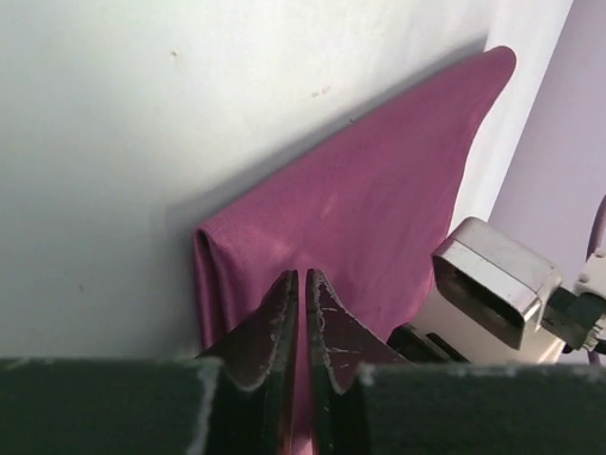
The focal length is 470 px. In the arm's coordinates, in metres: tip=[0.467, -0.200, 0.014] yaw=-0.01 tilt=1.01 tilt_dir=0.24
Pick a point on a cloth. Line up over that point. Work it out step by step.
Cloth: at (360, 210)
Where the gripper would land: (284, 272)
Offset right in the image ≈ 0.042 m
Offset up in the image ≈ 0.000 m
Image right, in the arm's axes = (cos(yaw), sin(yaw)) = (cos(-0.01), sin(-0.01)) = (1.000, -0.010)
Image up, in the arm's axes = (-sin(yaw), cos(yaw)) = (0.010, 1.000)
Move = offset right × image right + offset up × image up = 0.042 × (1.000, -0.010) + 0.000 × (0.010, 1.000) = (0.042, 0.000) m
Target = tip + move = (0.467, -0.200) + (0.042, 0.000) = (0.509, -0.200) m
Distance to move = √(0.042² + 0.000²) = 0.042 m
Lined up to begin with (within 0.02 m)? 0.042 ≥ 0.02, so no
